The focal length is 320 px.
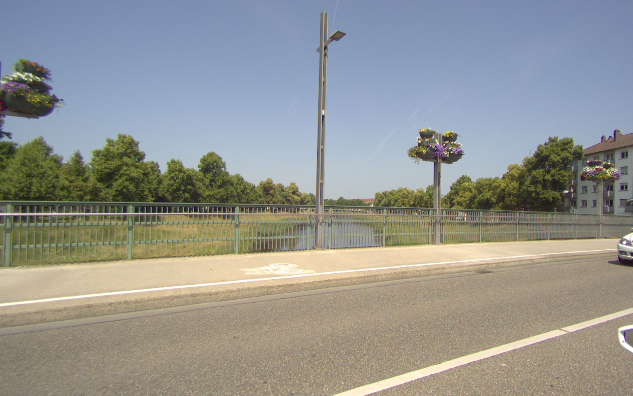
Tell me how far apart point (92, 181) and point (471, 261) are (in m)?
59.8

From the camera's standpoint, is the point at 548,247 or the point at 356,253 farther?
the point at 548,247

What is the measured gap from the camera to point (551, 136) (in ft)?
225

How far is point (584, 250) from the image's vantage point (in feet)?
35.7

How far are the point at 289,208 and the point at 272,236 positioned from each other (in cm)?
91

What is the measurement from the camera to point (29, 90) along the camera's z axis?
6.44 meters

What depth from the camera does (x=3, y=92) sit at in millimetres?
6160

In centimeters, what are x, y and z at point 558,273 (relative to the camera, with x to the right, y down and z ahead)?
(559, 163, 756)

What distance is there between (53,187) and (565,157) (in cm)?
8816

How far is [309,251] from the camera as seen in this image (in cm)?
888

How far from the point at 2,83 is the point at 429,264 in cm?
942

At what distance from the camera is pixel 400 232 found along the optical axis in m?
11.4

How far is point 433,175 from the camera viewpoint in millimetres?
12108

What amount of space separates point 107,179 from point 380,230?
6190cm

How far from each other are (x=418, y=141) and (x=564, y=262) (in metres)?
5.59

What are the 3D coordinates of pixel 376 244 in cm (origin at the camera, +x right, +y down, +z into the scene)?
(192, 142, 1083)

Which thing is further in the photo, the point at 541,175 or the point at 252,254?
the point at 541,175

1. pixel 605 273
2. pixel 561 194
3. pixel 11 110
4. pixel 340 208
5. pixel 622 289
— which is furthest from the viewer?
pixel 561 194

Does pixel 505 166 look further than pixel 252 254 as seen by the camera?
Yes

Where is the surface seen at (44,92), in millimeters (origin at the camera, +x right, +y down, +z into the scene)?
(-5650, -2139, 6679)

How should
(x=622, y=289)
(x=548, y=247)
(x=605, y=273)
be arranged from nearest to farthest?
(x=622, y=289) → (x=605, y=273) → (x=548, y=247)

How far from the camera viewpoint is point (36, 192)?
37.4 metres

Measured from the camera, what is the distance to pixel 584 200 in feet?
224
